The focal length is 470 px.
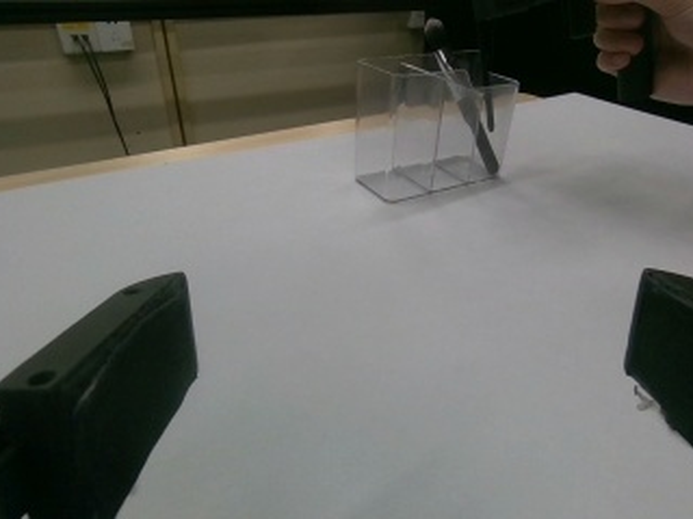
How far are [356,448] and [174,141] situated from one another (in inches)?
57.76

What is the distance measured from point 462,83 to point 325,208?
0.460ft

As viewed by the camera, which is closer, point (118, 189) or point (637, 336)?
point (637, 336)

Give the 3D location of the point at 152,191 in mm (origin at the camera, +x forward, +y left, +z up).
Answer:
(389, 158, 56)

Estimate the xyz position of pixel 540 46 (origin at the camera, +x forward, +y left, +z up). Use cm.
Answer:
(122.1, -51.4, 56.6)

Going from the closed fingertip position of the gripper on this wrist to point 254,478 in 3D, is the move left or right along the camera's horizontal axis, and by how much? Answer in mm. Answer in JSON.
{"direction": "left", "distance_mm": 49}

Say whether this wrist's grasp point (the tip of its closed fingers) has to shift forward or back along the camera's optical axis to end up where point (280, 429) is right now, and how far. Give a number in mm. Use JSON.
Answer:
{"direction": "forward", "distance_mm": 88}

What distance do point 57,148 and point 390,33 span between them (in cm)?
114.6

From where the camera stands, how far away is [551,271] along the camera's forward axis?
30.3 cm

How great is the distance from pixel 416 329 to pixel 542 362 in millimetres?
66

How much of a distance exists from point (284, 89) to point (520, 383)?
5.021 ft

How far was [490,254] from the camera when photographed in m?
0.319

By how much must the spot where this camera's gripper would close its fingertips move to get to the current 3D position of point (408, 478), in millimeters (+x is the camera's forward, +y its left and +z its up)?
(69, -10, -78)

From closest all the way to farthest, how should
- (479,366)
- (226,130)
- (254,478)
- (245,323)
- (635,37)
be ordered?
1. (254,478)
2. (479,366)
3. (245,323)
4. (635,37)
5. (226,130)

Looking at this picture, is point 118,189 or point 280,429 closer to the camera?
point 280,429

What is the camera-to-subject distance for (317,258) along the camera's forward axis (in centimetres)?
31.2

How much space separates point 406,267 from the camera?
0.997 feet

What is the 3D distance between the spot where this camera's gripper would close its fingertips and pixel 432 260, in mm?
202

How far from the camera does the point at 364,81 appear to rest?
0.363 metres

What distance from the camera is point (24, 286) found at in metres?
0.281

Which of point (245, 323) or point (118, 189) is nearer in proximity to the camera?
point (245, 323)

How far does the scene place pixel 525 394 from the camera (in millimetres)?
218

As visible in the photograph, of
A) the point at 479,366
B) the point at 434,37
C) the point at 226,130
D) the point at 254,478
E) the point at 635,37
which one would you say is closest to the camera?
the point at 254,478

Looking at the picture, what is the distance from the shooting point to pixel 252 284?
11.28 inches

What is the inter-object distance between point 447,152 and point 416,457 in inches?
10.15

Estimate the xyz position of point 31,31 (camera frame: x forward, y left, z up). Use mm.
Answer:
(1154, 758, 551)

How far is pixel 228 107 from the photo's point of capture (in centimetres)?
151.9
